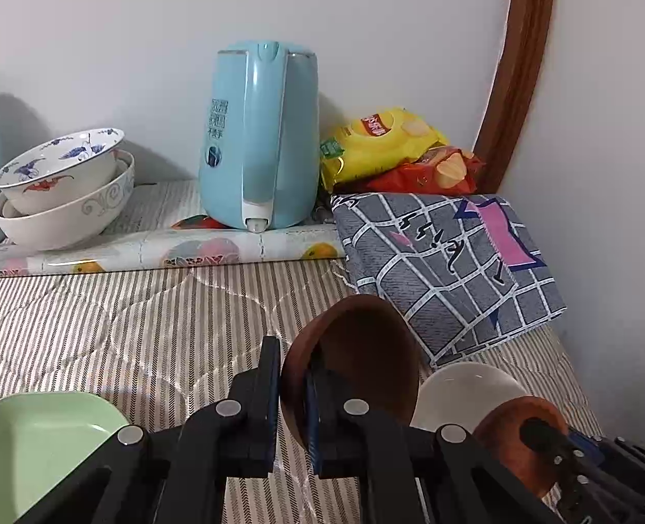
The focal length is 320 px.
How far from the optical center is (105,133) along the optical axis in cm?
32.3

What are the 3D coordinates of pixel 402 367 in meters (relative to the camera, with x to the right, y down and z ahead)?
(0.037, 0.047, 0.135)

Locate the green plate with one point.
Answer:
(37, 449)

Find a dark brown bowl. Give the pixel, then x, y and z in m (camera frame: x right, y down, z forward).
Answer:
(361, 361), at (0.018, 0.044, 0.135)

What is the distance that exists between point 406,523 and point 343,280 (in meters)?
0.281

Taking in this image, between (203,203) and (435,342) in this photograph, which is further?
(203,203)

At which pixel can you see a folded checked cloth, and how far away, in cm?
[449, 263], 31.6 cm

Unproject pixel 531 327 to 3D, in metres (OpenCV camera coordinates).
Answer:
(0.248, 0.074, 0.308)

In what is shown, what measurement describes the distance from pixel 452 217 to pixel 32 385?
44.9 centimetres

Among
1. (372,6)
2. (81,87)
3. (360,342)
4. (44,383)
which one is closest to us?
(360,342)

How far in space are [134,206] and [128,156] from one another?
0.072 metres

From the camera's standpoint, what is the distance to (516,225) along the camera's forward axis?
359mm

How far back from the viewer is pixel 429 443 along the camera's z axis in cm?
6.9

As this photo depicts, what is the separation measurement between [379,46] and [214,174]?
308 millimetres

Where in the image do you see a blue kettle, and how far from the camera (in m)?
(258,140), 0.231 m

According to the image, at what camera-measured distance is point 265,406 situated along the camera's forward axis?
77 millimetres

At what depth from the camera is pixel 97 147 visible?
329mm

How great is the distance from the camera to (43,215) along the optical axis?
0.209m

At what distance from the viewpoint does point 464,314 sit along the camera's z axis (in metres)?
0.243

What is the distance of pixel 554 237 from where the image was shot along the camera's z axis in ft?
1.418

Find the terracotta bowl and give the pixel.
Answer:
(516, 443)

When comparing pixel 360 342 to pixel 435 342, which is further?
pixel 435 342

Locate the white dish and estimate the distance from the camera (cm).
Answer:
[464, 397], 20.5 cm
